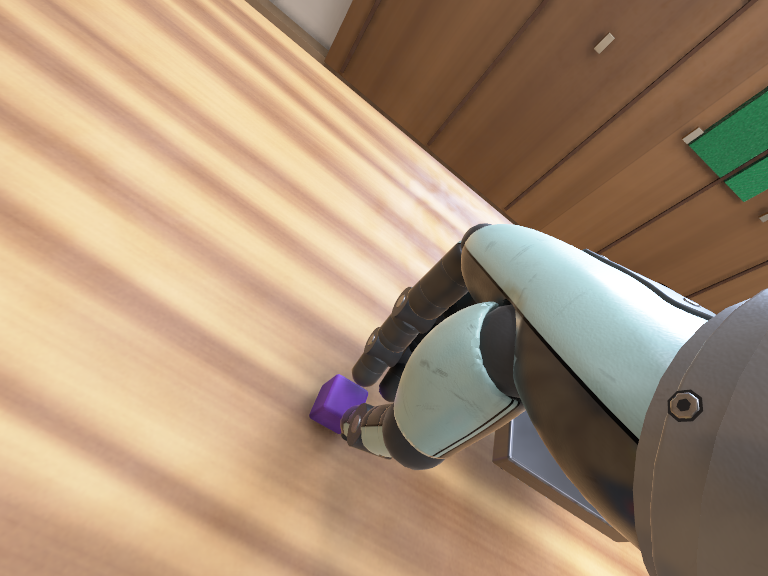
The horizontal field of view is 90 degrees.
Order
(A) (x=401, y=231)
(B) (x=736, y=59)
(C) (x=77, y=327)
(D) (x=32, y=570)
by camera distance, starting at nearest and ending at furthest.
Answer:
(D) (x=32, y=570) → (C) (x=77, y=327) → (A) (x=401, y=231) → (B) (x=736, y=59)

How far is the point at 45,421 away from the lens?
139mm

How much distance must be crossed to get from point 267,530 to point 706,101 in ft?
6.310

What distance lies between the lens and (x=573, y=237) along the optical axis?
1.919m

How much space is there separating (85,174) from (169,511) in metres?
0.165

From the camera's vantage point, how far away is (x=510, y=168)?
5.844ft

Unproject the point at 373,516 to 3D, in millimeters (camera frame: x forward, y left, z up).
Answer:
(186, 5, -111)

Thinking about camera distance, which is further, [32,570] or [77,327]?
[77,327]

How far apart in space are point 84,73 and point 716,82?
1.875 metres

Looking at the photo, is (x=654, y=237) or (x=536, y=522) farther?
(x=654, y=237)

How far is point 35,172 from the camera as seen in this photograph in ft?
0.593

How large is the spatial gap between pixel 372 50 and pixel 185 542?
72.46 inches

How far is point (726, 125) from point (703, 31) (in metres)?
0.348

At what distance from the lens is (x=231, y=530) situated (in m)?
0.153

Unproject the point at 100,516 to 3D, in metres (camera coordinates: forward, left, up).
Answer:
(0.135, 0.100, -0.080)

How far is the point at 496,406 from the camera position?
0.290 feet

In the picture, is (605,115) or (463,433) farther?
(605,115)

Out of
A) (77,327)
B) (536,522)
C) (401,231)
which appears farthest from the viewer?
(401,231)

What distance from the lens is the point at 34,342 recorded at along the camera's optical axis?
14.9 centimetres

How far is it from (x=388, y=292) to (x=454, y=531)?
146 mm

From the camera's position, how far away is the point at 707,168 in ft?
5.084

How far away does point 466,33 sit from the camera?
1484mm

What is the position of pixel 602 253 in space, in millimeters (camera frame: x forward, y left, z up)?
(1931, -1101, 174)
